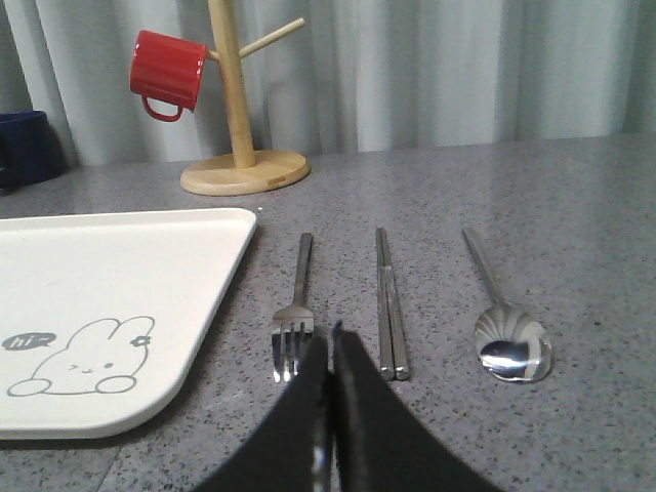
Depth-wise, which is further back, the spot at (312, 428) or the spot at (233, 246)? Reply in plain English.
Looks like the spot at (233, 246).
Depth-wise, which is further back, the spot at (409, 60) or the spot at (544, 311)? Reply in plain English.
Looks like the spot at (409, 60).
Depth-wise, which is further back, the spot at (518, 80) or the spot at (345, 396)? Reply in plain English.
Looks like the spot at (518, 80).
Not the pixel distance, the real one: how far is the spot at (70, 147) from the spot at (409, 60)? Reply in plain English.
They're about 46.6 cm apart.
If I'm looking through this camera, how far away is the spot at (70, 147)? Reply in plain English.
Around 69.4 cm.
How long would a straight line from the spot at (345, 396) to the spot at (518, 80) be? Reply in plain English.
roughly 62.9 cm
